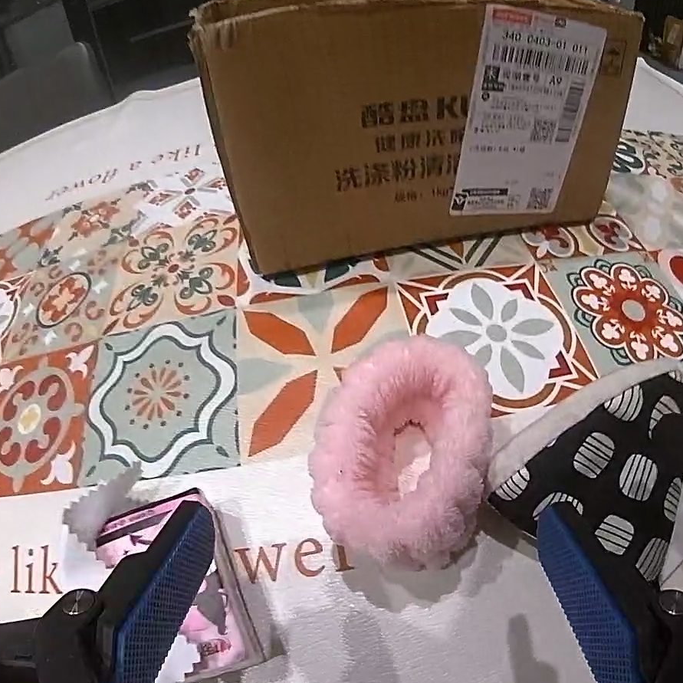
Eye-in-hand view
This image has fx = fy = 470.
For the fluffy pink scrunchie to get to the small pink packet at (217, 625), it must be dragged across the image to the left.
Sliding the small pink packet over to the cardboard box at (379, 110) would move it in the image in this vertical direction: up.
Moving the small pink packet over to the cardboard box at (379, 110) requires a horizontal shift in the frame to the right.
